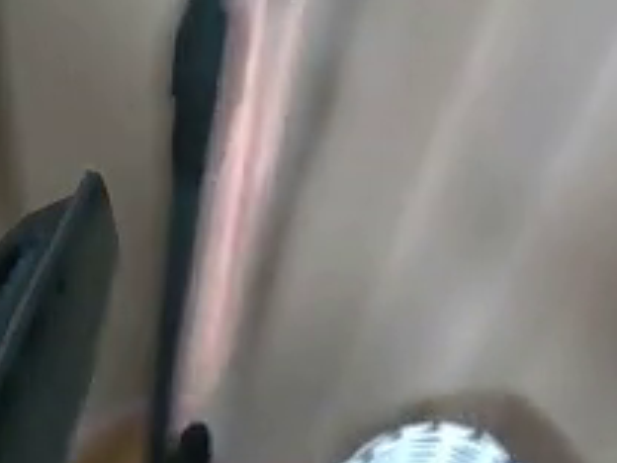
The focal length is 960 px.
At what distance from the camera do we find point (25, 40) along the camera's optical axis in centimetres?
66.1

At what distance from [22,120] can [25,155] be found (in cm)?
4.1

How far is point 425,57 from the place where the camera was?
2.091ft

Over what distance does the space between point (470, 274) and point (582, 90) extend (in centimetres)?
23.4

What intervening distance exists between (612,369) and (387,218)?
27.0cm

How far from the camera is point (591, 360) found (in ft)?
2.852

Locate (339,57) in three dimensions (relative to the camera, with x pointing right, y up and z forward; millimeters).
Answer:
(23, 117, 661)

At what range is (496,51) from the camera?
61.7 cm

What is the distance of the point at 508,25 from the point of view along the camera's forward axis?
59.9cm

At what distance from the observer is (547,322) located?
2.766ft

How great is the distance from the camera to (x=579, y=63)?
2.006 feet

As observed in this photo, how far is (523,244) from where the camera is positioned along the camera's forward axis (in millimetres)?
769

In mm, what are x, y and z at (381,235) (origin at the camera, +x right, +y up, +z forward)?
(63, -4, 816)

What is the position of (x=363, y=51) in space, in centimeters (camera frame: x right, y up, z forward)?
(3.8, 11.9, 64.9)

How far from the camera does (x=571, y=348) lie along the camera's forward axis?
0.866 m
